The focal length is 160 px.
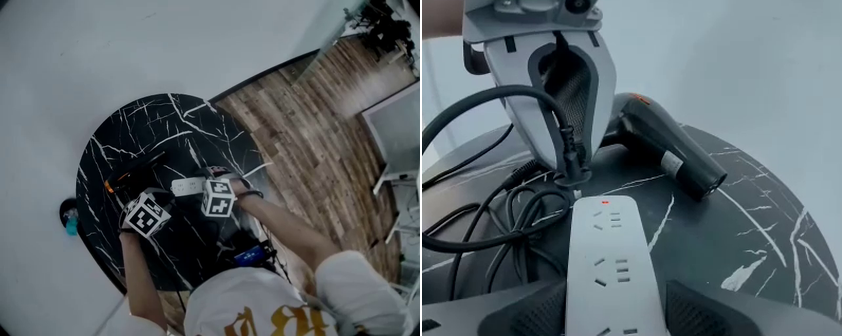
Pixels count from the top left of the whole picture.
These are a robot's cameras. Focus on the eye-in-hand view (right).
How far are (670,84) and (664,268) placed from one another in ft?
1.854

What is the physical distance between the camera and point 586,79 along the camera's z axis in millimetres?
118

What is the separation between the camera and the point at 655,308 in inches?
2.92

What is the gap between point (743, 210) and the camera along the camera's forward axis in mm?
188

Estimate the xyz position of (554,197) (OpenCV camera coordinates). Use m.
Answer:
(-0.087, 0.032, 0.165)

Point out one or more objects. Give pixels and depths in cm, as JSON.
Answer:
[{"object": "plug", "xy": [569, 168], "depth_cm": 11.4}, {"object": "white power strip", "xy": [611, 318], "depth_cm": 5.9}]

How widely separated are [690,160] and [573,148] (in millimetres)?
132

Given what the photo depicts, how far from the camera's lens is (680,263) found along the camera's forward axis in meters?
0.119

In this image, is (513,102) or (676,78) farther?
(676,78)

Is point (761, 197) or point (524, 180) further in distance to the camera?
point (761, 197)

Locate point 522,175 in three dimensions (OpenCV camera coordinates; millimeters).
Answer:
(-142, 5, 181)

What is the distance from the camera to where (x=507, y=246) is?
90 mm

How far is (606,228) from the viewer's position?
0.109 m

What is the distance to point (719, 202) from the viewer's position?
0.196 metres

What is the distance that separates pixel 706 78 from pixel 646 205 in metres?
0.457

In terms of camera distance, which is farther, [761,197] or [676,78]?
[676,78]

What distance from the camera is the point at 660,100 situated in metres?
0.573

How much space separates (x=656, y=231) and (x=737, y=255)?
0.089 m
